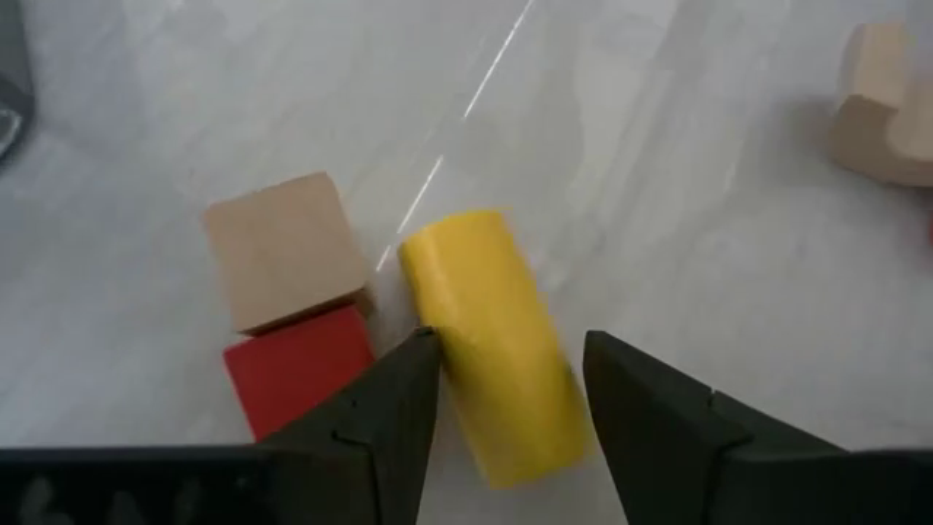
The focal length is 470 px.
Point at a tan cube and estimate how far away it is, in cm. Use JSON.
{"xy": [285, 270], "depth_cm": 9.9}
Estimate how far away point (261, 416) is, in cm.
9.5
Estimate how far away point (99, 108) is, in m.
0.136
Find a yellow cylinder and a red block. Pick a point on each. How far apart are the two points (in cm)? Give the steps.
Yellow cylinder: pixel (490, 363), depth ~ 10.3 cm
Red block: pixel (299, 371), depth ~ 9.7 cm
Offset across the image ~ 4.0 cm
Depth offset = 10.3 - 9.7 = 0.6 cm
Distance = sqrt(offset across the image**2 + depth offset**2) = sqrt(4.0**2 + 0.6**2) = 4.0 cm
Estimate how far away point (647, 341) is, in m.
0.135
